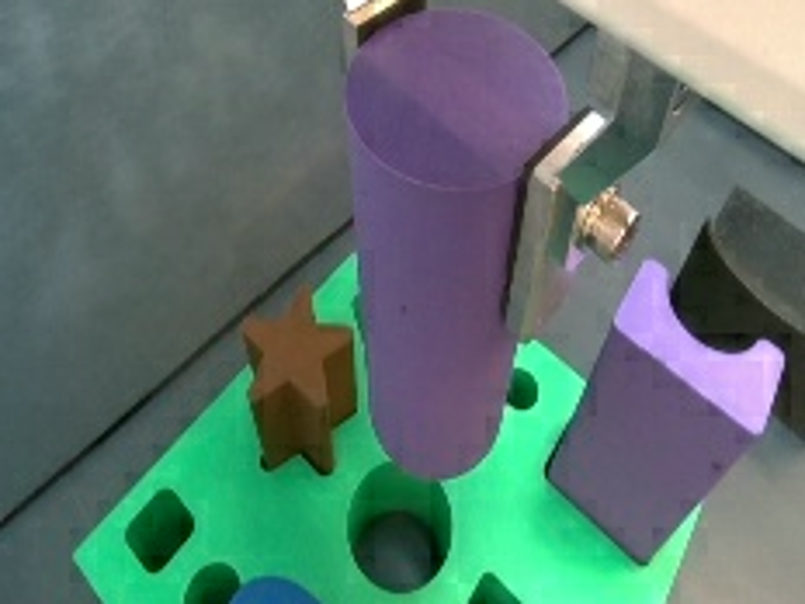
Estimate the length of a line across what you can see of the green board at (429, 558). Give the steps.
Actual span ≈ 29.5 cm
Edges: (78, 558), (681, 558)
Span in the image = 681 - 78 = 603 px
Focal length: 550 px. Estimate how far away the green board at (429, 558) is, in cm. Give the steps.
Distance = focal length · actual span / span in the image = 550 · 29.5 / 603 = 26.9 cm
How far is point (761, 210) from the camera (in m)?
0.422
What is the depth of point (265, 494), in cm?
27.5
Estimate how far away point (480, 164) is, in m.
0.109
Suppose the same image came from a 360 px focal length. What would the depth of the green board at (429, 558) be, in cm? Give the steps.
Distance = focal length · actual span / span in the image = 360 · 29.5 / 603 = 17.6 cm
